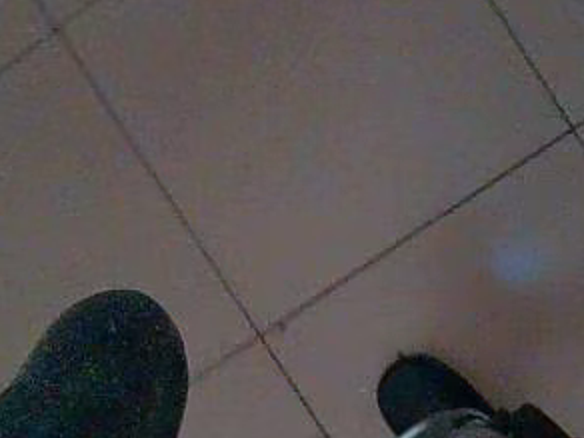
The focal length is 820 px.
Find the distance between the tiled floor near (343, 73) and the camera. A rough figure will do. ~63 cm
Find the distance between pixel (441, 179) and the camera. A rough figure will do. ~62 cm
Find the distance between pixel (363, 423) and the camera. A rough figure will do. ~64 cm
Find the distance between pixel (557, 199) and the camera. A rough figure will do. ~60 cm
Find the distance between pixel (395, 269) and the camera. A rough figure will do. ~63 cm
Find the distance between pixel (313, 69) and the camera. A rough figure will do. ~64 cm
